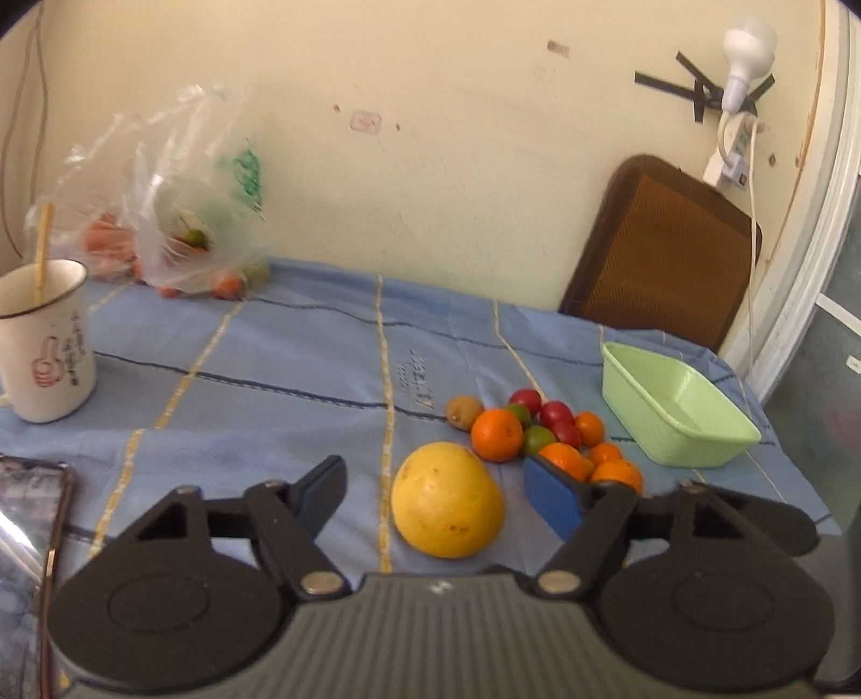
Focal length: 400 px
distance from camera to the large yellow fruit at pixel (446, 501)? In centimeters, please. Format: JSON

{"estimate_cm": 17.7}

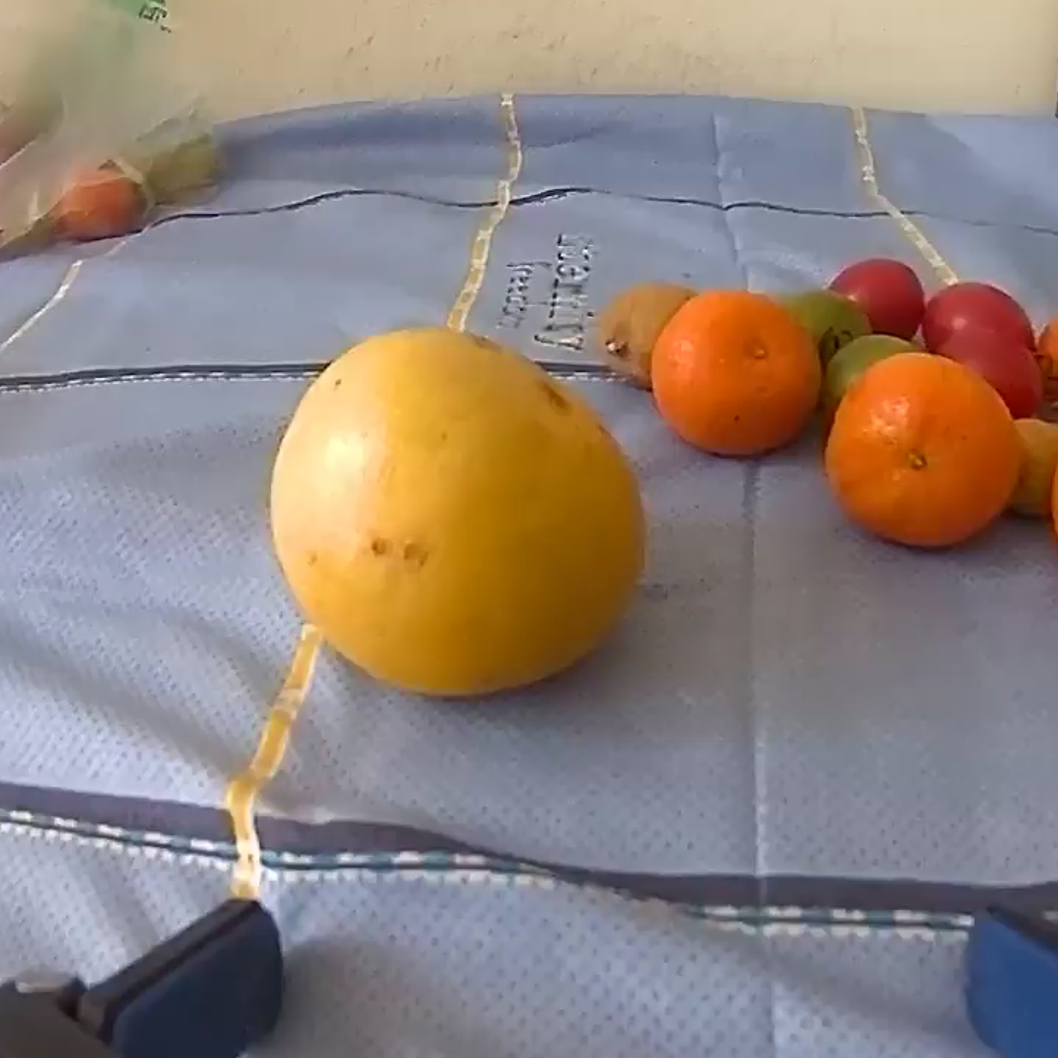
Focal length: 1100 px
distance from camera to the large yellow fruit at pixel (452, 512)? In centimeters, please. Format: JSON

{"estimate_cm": 15.4}

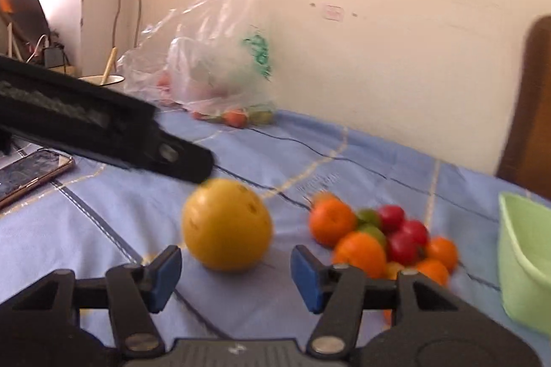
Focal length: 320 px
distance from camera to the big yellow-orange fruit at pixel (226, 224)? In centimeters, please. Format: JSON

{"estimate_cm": 18.9}

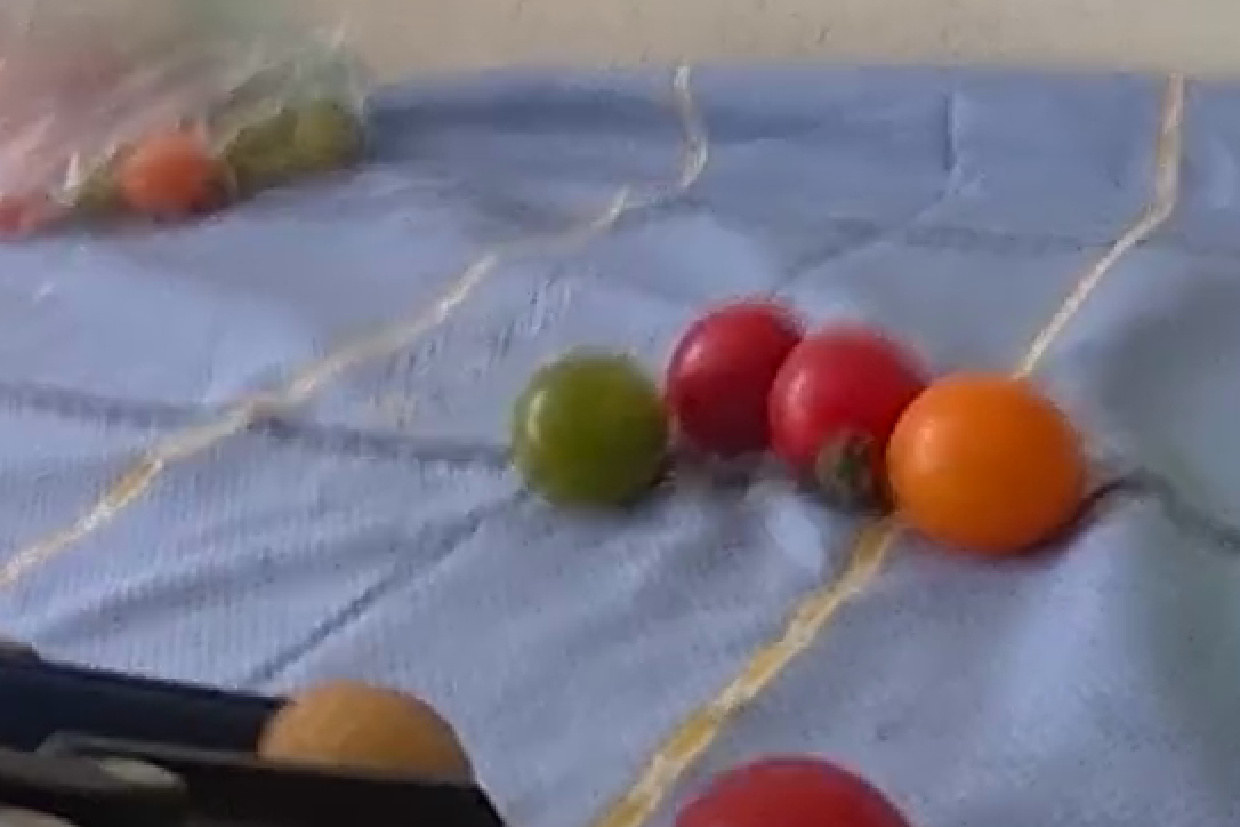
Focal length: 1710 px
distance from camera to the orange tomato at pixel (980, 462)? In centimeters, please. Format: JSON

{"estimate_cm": 26.4}

